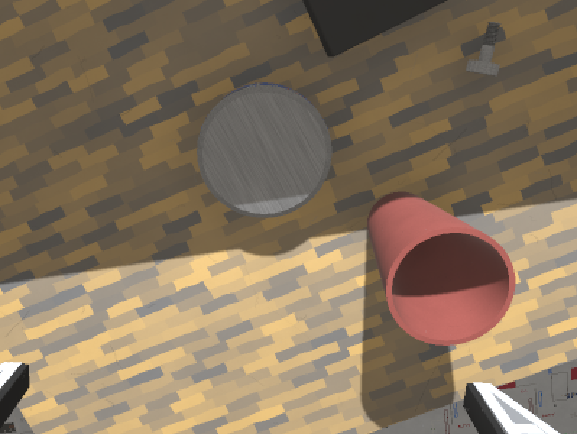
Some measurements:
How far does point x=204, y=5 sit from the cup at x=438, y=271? 22.8 cm or so.
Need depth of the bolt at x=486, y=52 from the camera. It's 32.6 cm away.
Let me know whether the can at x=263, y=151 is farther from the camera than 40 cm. No.
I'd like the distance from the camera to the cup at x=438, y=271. I'd estimate 33.9 cm.
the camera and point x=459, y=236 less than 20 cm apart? No.
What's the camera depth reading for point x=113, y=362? The depth is 39.8 cm.
